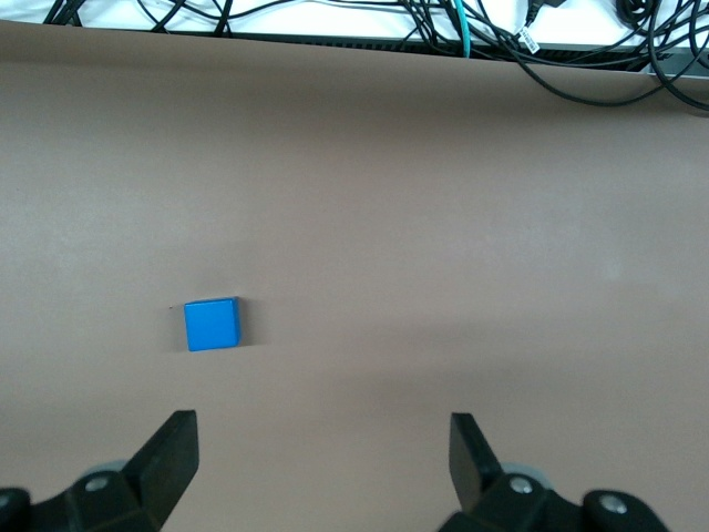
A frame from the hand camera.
Edge to edge, the blue block spans 5.2 centimetres.
